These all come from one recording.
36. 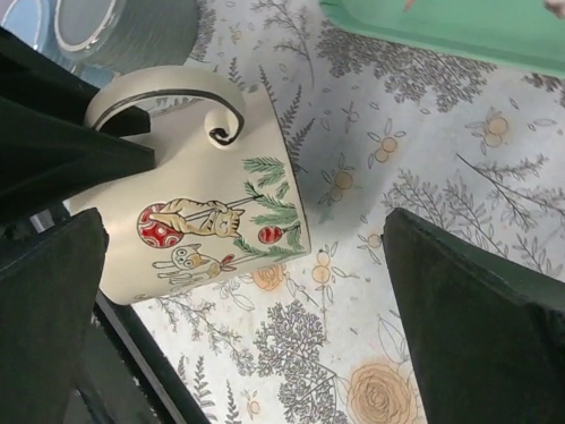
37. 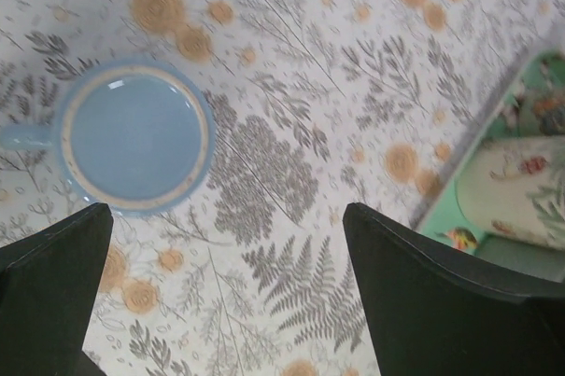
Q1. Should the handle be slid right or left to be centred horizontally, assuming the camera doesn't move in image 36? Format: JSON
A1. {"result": "right"}

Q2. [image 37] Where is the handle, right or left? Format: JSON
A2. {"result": "left"}

